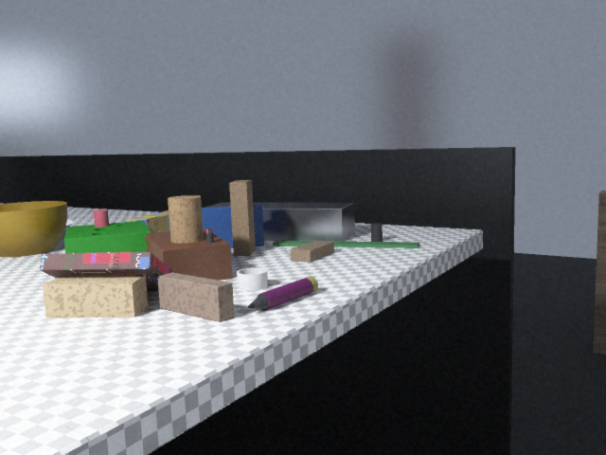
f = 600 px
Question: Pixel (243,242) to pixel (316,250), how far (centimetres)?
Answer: 10.0 centimetres

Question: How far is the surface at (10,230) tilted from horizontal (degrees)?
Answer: 77 deg

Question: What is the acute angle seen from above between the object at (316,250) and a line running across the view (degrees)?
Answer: 60 deg

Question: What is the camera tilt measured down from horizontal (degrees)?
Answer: 9 deg

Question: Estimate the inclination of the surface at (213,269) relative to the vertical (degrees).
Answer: 0 deg

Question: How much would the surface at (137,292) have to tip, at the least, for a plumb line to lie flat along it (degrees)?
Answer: 0 deg

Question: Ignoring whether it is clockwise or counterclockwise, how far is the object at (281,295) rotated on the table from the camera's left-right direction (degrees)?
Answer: 52 deg

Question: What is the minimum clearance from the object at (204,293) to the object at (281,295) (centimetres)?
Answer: 1.2 centimetres

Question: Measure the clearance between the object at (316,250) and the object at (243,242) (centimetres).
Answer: 6.4 centimetres

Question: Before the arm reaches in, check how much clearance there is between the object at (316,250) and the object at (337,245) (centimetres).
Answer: 3.0 centimetres

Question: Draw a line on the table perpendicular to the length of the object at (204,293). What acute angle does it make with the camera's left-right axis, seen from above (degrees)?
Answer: 52 deg

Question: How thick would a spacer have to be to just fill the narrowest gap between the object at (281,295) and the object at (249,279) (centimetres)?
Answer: 4.1 centimetres

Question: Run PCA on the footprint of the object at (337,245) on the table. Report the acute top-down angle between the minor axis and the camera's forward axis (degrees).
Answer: 16 deg

